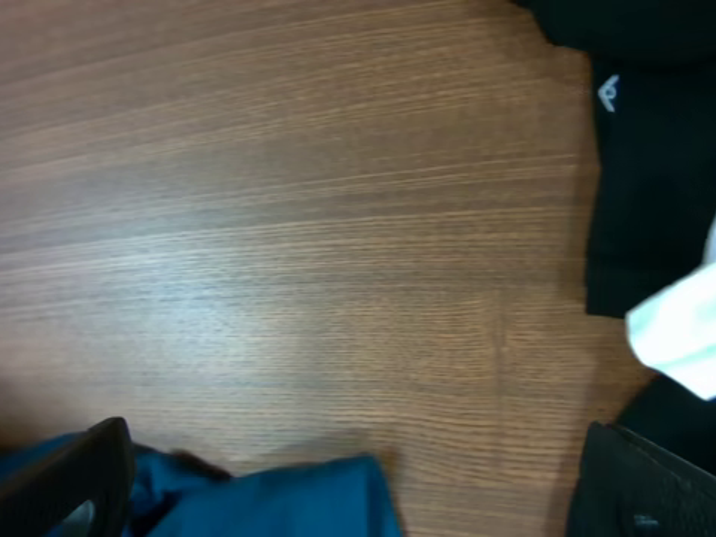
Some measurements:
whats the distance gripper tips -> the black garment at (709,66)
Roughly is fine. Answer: 0.23 meters.
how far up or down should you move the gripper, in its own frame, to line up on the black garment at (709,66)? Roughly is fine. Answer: Up: 0.06 meters.
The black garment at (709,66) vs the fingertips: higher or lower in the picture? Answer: Higher.
